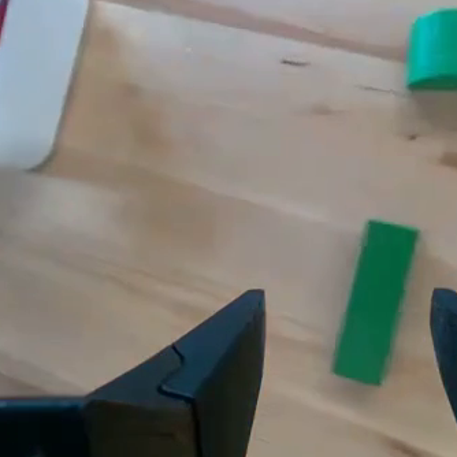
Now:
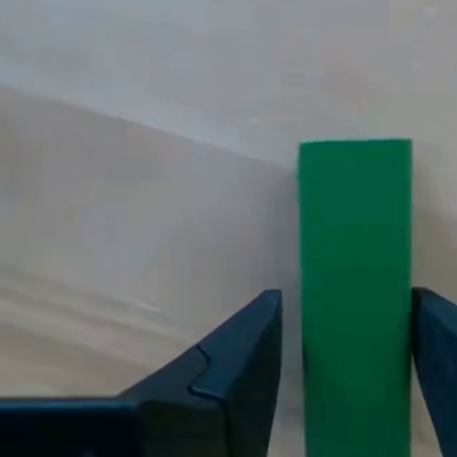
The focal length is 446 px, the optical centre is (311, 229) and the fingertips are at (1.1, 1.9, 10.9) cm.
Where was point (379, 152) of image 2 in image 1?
[397, 234]
